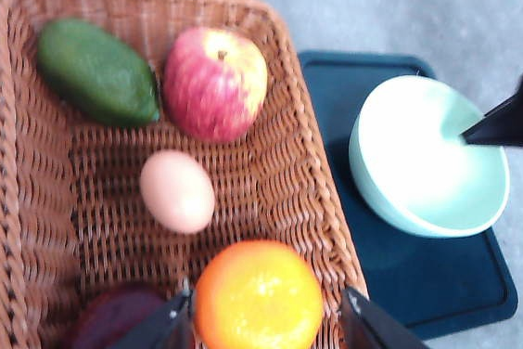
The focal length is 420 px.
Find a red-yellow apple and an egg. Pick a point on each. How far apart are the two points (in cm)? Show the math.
Red-yellow apple: at (215, 80), depth: about 26.4 cm
Egg: at (176, 186), depth: about 26.2 cm
Difference across the image: about 7.1 cm
Depth difference = 26.4 - 26.2 = 0.2 cm
Straight-line distance = sqrt(difference across the image^2 + depth difference^2) = sqrt(7.1^2 + 0.2^2) = 7.1 cm
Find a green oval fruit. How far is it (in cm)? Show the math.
Location: (94, 70)
Edges: (77, 107), (122, 41)
Apparent span = sqrt((122 - 77)^2 + (107 - 41)^2) = 80 px
Physical span: about 5.2 cm
Distance = focal length * physical span / apparent span = 420 * 5.2 / 80 = 27.3 cm
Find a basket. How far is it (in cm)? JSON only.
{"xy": [77, 233], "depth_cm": 27.1}
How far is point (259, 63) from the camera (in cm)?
28.2
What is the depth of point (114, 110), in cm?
27.2
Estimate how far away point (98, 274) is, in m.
0.267
